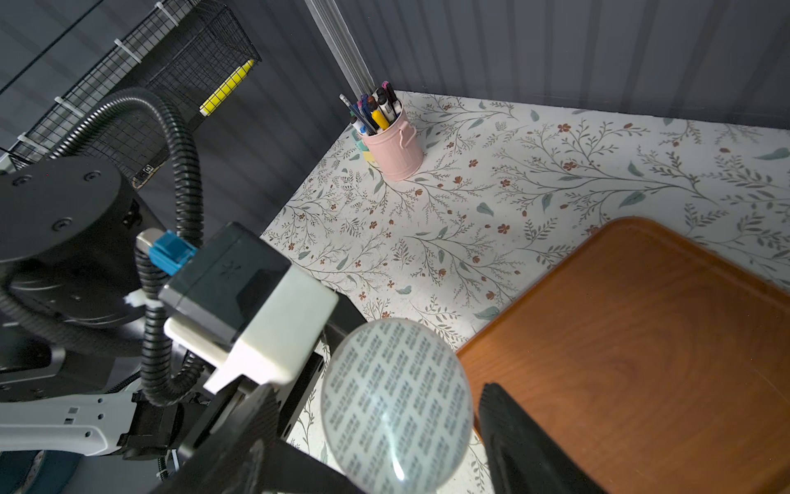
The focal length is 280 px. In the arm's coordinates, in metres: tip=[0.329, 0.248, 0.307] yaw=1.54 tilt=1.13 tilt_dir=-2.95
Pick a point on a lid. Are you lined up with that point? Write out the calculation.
Lid: pixel (397, 406)
Going straight down, the gripper lands at: (389, 402)
Offset right in the picture ≈ 0.002 m
Offset up in the picture ≈ -0.001 m
Picture right, in the arm's axes = (cos(yaw), sin(yaw)) = (cos(1.54), sin(1.54)) = (0.031, 1.000)
Picture up, in the arm's axes = (-sin(yaw), cos(yaw)) = (-1.000, 0.031)
Move = offset right · picture right + offset up · picture up = 0.002 · (0.031, 1.000) + (-0.001) · (-1.000, 0.031) = (0.001, 0.002) m
Target = tip + move = (0.329, 0.248) + (0.001, 0.002) = (0.330, 0.250) m
Length of the move = √(0.001² + 0.002²) = 0.002 m
Lined up (within 0.02 m)? 0.002 < 0.02, so yes
